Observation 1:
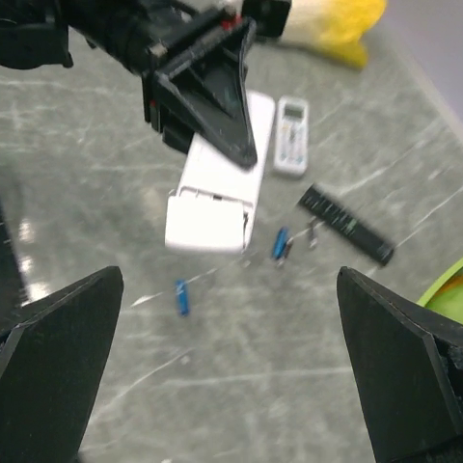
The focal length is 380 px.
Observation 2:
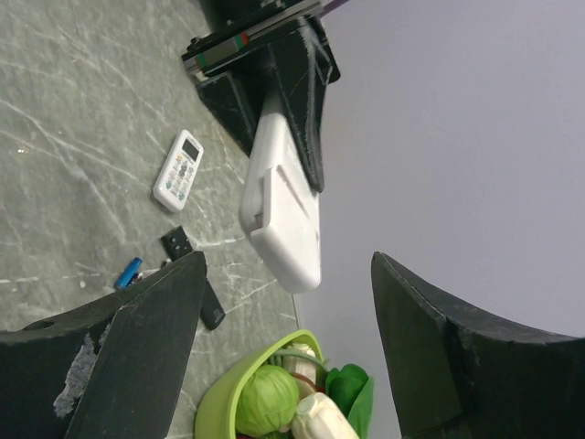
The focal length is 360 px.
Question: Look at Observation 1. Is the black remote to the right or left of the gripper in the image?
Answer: right

